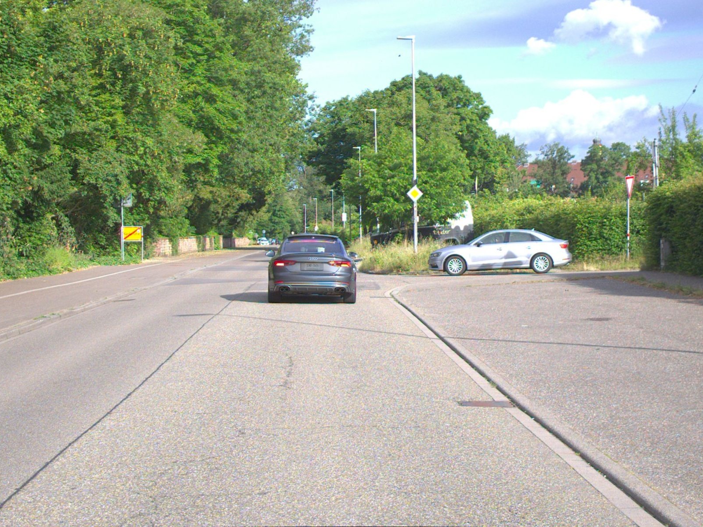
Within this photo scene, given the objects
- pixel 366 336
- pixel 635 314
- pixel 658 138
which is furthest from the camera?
pixel 658 138

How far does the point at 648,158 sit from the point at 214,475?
171 ft

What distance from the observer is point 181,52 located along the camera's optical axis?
243 feet

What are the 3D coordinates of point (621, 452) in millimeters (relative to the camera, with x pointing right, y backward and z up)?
(1952, -10882, -1353)

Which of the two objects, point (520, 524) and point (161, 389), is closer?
point (520, 524)

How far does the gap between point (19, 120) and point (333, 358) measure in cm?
2314

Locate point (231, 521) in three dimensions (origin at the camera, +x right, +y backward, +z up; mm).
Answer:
(-656, -8252, -1403)

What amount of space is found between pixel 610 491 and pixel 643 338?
36.9 feet

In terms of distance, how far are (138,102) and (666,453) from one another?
212 ft

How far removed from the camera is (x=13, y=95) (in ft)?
131

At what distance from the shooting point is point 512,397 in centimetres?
1488

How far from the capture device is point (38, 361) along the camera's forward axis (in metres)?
19.6

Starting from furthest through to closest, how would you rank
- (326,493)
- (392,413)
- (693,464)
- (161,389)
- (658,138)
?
(658,138) → (161,389) → (392,413) → (693,464) → (326,493)

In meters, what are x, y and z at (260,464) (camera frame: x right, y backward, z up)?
(-0.62, -10.22, -1.36)

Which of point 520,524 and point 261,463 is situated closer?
point 520,524

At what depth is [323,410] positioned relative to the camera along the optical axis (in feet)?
44.2

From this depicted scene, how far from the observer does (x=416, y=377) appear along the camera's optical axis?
1662 cm

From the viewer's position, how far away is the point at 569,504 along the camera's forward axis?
8.80m

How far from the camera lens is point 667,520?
8318 millimetres

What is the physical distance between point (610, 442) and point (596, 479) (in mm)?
1480

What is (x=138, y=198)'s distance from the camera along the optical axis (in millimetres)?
66360

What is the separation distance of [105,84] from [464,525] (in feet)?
203

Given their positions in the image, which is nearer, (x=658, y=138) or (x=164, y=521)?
(x=164, y=521)
